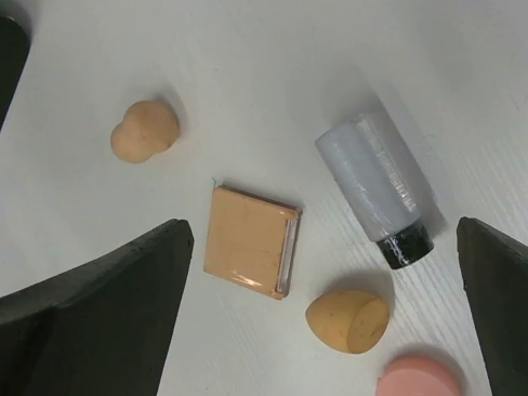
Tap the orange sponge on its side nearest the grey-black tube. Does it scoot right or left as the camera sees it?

Left.

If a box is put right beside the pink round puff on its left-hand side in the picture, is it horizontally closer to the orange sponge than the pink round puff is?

Yes.

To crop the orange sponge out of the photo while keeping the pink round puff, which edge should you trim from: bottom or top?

Top.

